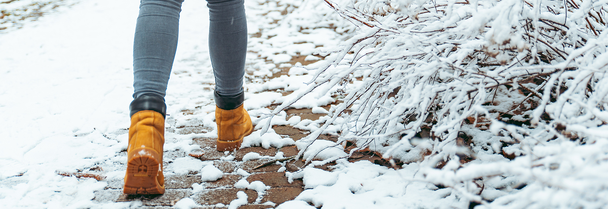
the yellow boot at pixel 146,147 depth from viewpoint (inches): 39.6
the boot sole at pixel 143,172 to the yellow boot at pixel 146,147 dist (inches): 2.5
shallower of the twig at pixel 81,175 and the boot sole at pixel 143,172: boot sole
